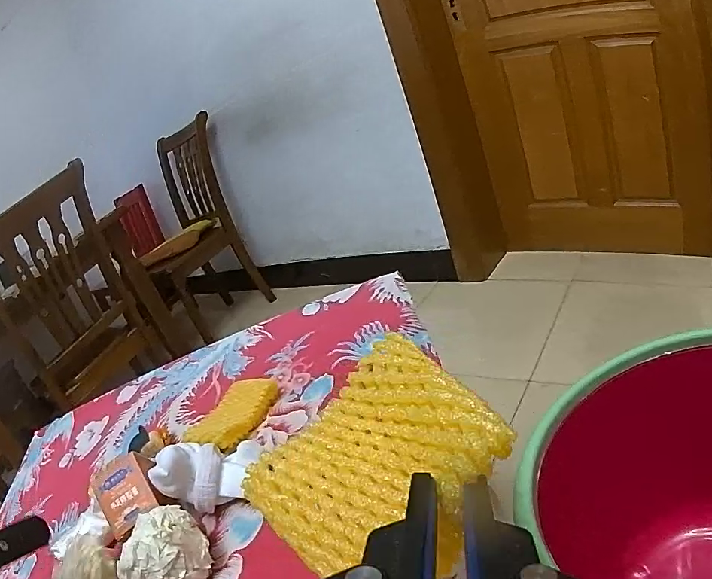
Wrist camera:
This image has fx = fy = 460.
Q1. Which is the more faraway one, the spot at pixel 263,164 or the spot at pixel 694,437?
A1. The spot at pixel 263,164.

Q2. Please tell me the depth of the spot at pixel 594,107 as seen from the camera. Roughly is fine.
A2. 1.2 m.

Q3. Estimate, in the real 3D scene, the distance from the spot at pixel 95,144 to the spot at pixel 594,107. Roughly is fine.
A3. 2.7 m.

Q4. quick q: the spot at pixel 671,114 under 0.9 m from the cam?
A4. No.

Q5. What's the depth of the spot at pixel 95,144 in this frame? Roughly is fine.
A5. 2.5 m.

Q6. Tell me how far it is between the spot at pixel 94,312 and the spot at pixel 263,164. Roughly is fine.
A6. 0.9 m.

Q7. How far off is the spot at pixel 94,312 from whoever took this picture? Roughly is fine.
A7. 1.2 m.

